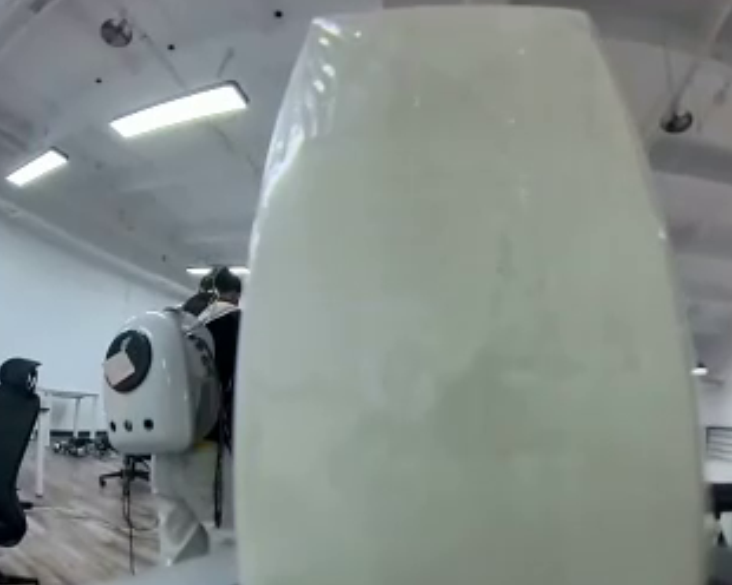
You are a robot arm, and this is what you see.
**Which is the far one, the spot at pixel (704, 168) or the board at (461, 380)?**
Depth comparison of the spot at pixel (704, 168) and the board at (461, 380): the farther is the spot at pixel (704, 168).

**Under 1.2 in from the camera, the spot at pixel (423, 501)? (Y/N)**
N.

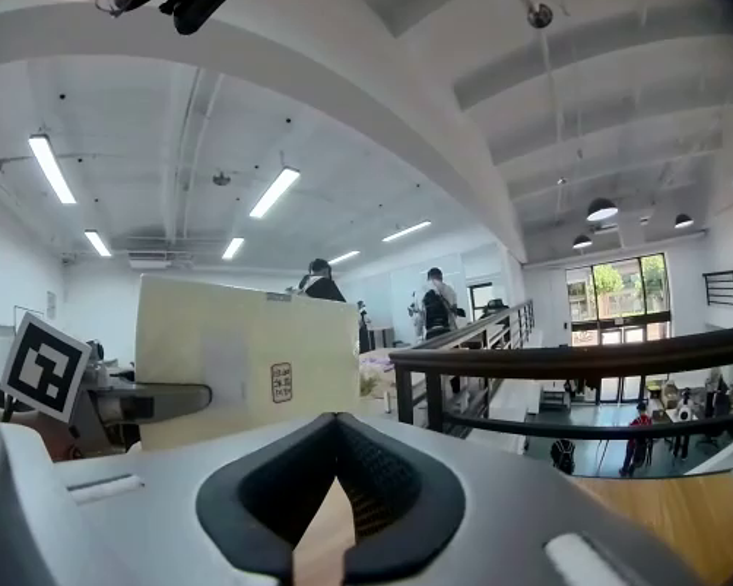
**Which is the far one, the spot at pixel (251, 263) or the spot at pixel (183, 151)?**
Depth comparison of the spot at pixel (251, 263) and the spot at pixel (183, 151): the farther is the spot at pixel (251, 263).

**Under 200 in from the camera, the spot at pixel (316, 237)? (Y/N)**
N.

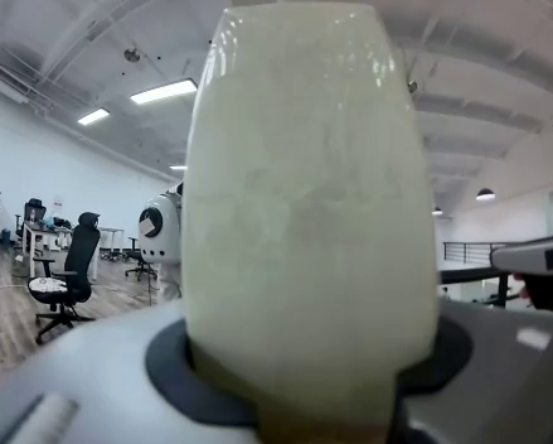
**Which is the far one, the spot at pixel (153, 72) or the spot at pixel (169, 126)?**
Depth comparison of the spot at pixel (153, 72) and the spot at pixel (169, 126): the farther is the spot at pixel (169, 126).

**Under 200 in from the camera, the spot at pixel (185, 82)? (Y/N)**
Y.

